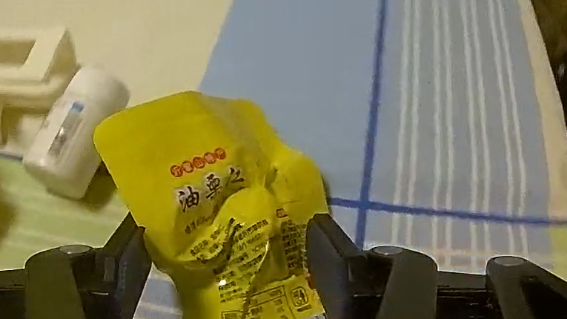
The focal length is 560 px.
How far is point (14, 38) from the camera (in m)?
0.238
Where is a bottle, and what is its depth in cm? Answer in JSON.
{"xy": [79, 130], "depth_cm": 20.3}
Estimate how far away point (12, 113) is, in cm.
24.3
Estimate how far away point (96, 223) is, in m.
0.204
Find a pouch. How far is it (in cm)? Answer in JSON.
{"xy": [231, 234], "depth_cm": 13.2}
